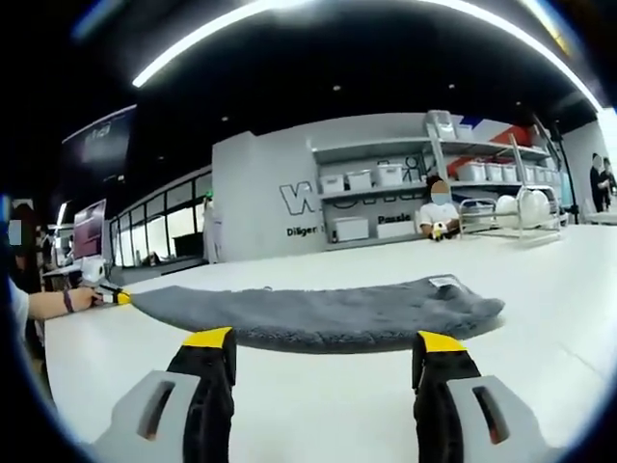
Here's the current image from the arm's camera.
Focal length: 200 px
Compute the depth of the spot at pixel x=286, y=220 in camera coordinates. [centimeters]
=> 288.1 cm
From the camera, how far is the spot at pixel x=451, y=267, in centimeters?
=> 38.6 cm
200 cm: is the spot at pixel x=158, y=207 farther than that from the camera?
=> yes
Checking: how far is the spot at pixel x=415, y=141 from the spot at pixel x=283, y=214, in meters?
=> 2.018 m
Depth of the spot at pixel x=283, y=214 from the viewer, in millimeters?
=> 2879 mm
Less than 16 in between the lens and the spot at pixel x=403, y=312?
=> yes
